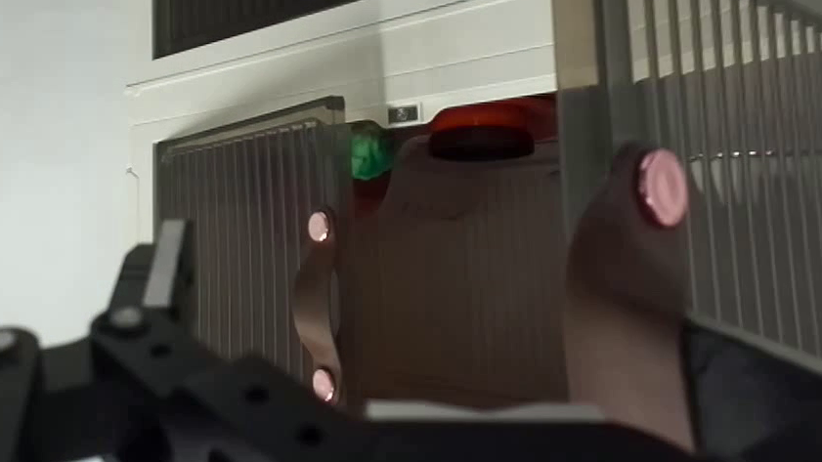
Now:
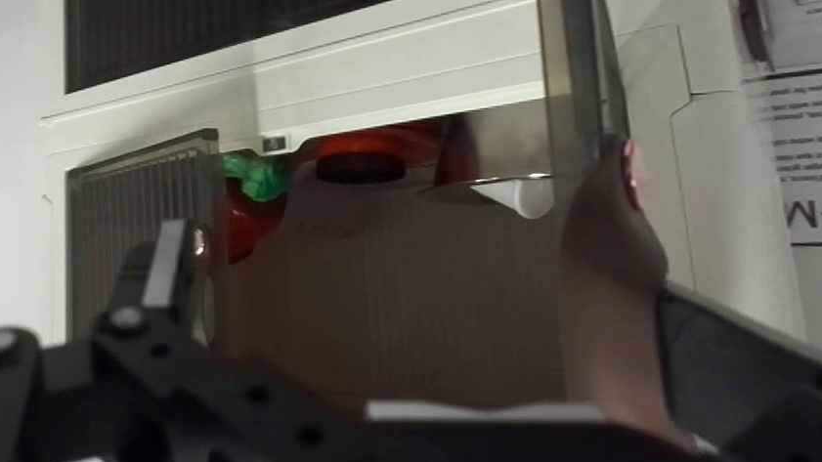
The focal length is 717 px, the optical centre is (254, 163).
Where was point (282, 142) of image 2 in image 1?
[413, 112]
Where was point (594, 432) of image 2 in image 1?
on the gripper
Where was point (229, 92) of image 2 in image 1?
[349, 55]
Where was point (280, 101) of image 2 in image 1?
[411, 65]
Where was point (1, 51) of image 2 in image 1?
[70, 20]
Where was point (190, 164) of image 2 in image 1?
[306, 136]
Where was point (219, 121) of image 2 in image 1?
[337, 88]
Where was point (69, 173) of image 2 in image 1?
[158, 145]
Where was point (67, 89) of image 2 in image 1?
[156, 53]
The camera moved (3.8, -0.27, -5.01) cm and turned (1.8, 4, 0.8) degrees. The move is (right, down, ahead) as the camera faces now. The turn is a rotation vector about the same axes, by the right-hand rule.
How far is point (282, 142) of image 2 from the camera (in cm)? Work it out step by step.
Match in image 1: (413, 112)
Lens distortion: small
Corrected for the turn = (413, 112) rotated by (-1.8, -4, -0.8) degrees = (360, 133)
Disparity in x = 360 − 282 = 78 px
Pixels from centre = 360 − 254 = 106 px
Depth = (focal length × move right − pixels from centre × move ahead) ÷ disparity = (717 × 3.8 − 106 × (-5.01)) ÷ 78 = (2724.6 − (-531.06)) ÷ 78 = 3255.66 ÷ 78 = 41.7 cm
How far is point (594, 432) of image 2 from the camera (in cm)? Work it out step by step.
Match in image 1: it moves with the camera, so can't triangulate
Estimated depth ≈ 9.4 cm
